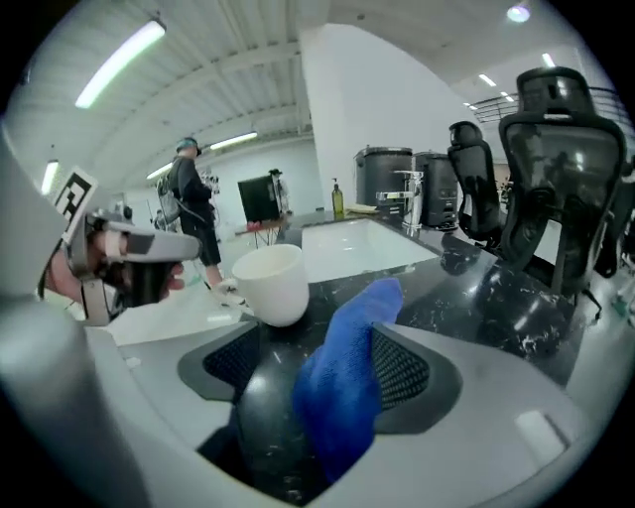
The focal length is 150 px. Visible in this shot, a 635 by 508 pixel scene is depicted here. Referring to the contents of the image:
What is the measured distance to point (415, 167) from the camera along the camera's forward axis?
1.422m

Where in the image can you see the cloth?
[343, 382]

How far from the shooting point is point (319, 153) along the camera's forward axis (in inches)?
46.35

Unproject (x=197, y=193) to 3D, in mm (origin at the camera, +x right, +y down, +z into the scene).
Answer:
(-984, -475, 1004)

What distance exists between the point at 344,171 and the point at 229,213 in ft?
13.770

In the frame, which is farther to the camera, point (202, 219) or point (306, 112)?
point (306, 112)

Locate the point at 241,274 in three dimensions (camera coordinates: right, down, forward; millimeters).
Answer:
(-83, 26, 154)

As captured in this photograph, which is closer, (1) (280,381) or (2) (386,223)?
(1) (280,381)

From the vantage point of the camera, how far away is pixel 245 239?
3803 mm

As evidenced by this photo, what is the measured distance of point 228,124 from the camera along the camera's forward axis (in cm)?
236.7

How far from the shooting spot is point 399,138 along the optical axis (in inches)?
55.83

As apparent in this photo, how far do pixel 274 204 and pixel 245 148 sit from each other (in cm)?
346.2

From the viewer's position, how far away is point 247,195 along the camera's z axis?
1.429 metres

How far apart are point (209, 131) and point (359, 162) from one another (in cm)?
346.7

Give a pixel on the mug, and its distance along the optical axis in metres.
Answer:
(271, 282), 0.131 metres

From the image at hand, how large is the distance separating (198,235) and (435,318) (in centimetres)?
154.8

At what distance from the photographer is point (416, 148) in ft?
4.888

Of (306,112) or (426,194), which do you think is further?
(306,112)

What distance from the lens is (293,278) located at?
0.141 metres
